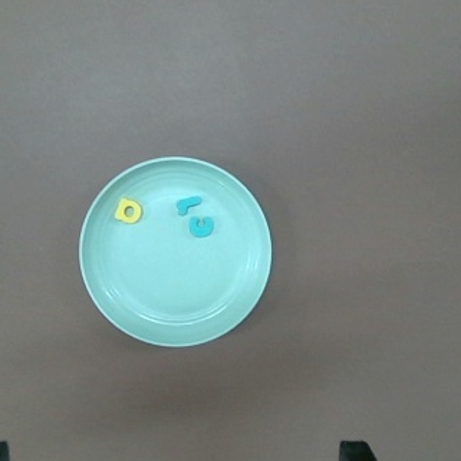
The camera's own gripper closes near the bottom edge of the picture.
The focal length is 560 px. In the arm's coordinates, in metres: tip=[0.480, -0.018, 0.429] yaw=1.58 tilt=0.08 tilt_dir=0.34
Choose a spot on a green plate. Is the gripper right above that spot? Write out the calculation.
Green plate: pixel (175, 279)
Spot straight below the gripper: (191, 236)
Gap right in the image ≈ -0.017 m
Gap up in the image ≈ -0.046 m
Image right, in the arm's axes = (cos(yaw), sin(yaw)) = (cos(1.58), sin(1.58)) = (-0.009, 1.000)
Image up, in the arm's axes = (-sin(yaw), cos(yaw)) = (-1.000, -0.009)
Move = gap right · image right + gap up · image up = -0.017 · (-0.009, 1.000) + (-0.046) · (-1.000, -0.009) = (0.046, -0.017) m
New position = tip + move = (0.480, -0.018) + (0.046, -0.017) = (0.526, -0.035) m
Length of the move = √(0.046² + (-0.017)²) = 0.049 m
Lined up (within 0.02 m)? 0.049 ≥ 0.02, so no
